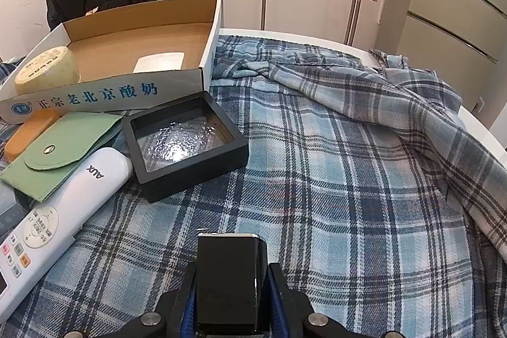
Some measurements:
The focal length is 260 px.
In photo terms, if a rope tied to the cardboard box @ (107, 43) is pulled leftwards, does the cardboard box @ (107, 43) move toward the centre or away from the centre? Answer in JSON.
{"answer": "away from the centre"}
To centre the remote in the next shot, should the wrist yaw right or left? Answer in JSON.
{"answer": "left"}
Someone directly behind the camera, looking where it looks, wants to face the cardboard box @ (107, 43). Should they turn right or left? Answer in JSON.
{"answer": "left"}
